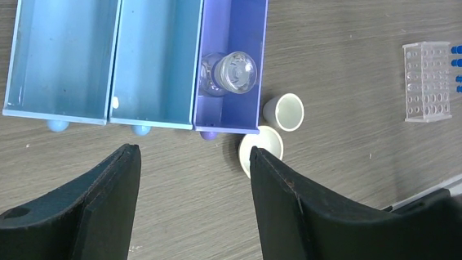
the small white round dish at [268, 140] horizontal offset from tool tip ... 89 mm to the right
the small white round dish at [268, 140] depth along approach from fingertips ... 148 mm
